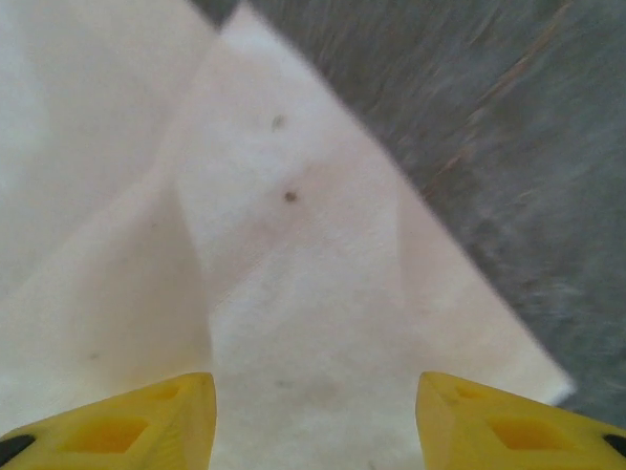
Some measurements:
Question: Tell me the distance between the camera and the spot at (172,410). Tell me briefly.
Answer: Maybe 2.8 inches.

Question: distance from camera to the spot at (490,124)? Tell me briefly.
Answer: Around 4.2 inches.

Question: Compared with the spot at (217,186), is the spot at (602,391) closer to the camera?
Answer: No

Question: In terms of depth, which comes first from the camera: the spot at (523,442) or the spot at (250,108)? Tell me briefly.
Answer: The spot at (523,442), I think.

